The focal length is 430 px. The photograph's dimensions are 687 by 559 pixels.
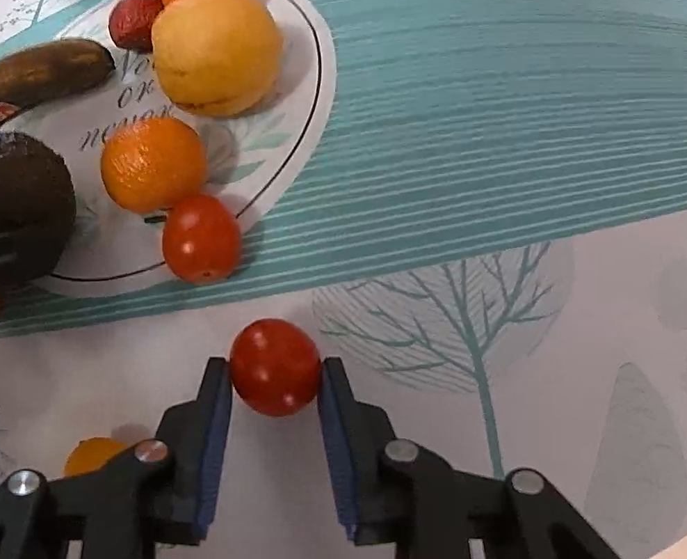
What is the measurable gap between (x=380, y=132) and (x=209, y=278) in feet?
0.284

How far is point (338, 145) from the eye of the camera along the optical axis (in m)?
0.161

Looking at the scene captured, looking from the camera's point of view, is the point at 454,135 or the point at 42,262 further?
the point at 454,135

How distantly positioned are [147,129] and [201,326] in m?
0.073

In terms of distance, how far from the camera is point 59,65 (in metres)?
0.155

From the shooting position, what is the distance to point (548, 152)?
0.156m

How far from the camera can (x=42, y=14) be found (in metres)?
0.206

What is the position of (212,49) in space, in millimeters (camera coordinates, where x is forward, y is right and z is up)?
(127, -43, 80)

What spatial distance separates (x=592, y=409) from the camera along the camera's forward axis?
0.430 feet

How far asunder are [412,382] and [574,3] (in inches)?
8.73

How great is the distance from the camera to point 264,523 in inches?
5.02

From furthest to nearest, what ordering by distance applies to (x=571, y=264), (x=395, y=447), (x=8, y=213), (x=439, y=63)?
(x=439, y=63) > (x=571, y=264) > (x=8, y=213) > (x=395, y=447)

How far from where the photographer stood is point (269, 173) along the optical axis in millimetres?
159

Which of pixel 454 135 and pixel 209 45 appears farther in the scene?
pixel 454 135

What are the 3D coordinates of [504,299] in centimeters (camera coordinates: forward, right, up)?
(14.3, 5.7, -0.7)

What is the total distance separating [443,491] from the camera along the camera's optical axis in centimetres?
6.9

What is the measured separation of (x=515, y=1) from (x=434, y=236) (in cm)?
14.8

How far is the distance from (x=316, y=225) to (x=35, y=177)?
0.342 ft

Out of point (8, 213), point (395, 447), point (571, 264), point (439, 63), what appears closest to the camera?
point (395, 447)

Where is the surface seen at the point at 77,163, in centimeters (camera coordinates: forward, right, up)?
(16.7, -12.5, 5.5)

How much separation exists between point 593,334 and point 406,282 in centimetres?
7.5

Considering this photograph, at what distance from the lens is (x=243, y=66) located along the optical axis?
0.442ft

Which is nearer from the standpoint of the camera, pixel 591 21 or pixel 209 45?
pixel 209 45
